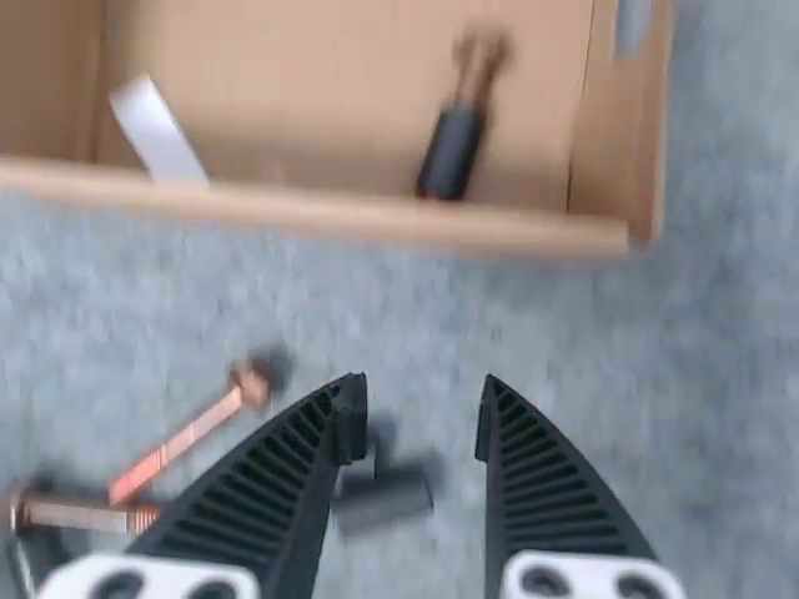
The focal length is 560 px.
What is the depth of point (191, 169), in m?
0.215
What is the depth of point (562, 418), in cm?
21.1
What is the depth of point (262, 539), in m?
0.083
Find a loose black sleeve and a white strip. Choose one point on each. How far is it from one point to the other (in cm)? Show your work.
Loose black sleeve: pixel (380, 498), depth ≈ 19.6 cm
White strip: pixel (155, 124), depth ≈ 21.5 cm
Gap across the image ≈ 16.1 cm
Depth gap = 21.5 - 19.6 = 1.9 cm
Straight-line distance = √(gap across the image² + depth gap²) = √(16.1² + 1.9²) = 16.2 cm
